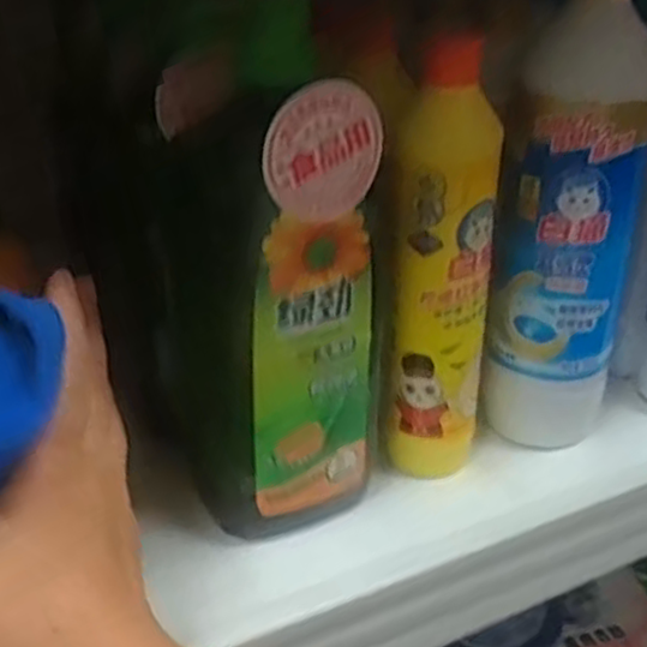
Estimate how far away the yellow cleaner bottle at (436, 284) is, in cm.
45.8
